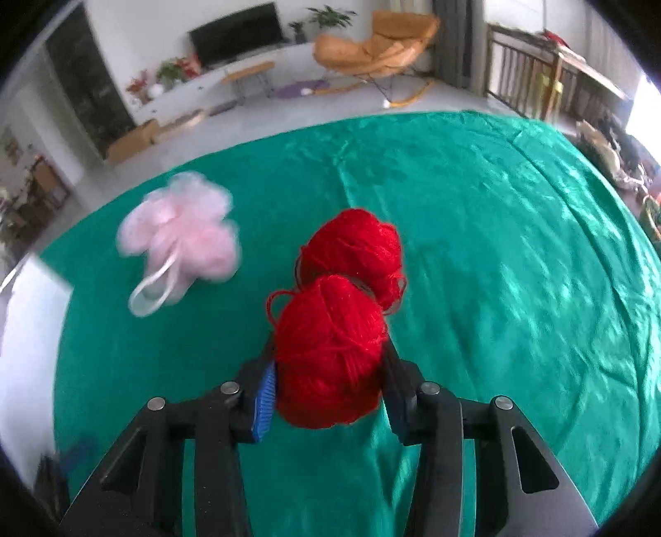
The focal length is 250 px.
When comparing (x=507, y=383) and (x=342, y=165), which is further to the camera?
(x=342, y=165)

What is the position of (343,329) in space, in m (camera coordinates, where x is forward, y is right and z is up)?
(0.091, 0.006, -0.020)

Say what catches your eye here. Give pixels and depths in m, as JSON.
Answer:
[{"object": "cloth", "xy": [496, 289], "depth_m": 0.157}]

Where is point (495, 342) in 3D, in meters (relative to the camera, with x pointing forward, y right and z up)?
(0.138, 0.112, -0.045)

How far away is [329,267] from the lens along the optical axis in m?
0.118

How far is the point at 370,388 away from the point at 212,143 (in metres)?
1.934

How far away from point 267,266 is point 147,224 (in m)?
0.103

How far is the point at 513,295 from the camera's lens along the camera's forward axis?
15.2 centimetres

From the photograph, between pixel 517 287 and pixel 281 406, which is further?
pixel 517 287

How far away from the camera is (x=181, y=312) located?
0.187m

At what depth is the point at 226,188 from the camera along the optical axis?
0.264 metres

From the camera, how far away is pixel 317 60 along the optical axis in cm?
122.5

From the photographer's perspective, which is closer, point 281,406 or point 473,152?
point 281,406

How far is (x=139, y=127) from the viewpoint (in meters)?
1.763

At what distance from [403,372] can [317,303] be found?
41 millimetres

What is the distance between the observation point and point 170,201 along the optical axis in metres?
0.159

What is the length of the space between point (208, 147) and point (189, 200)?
1.763 metres

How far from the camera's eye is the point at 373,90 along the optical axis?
1.615m
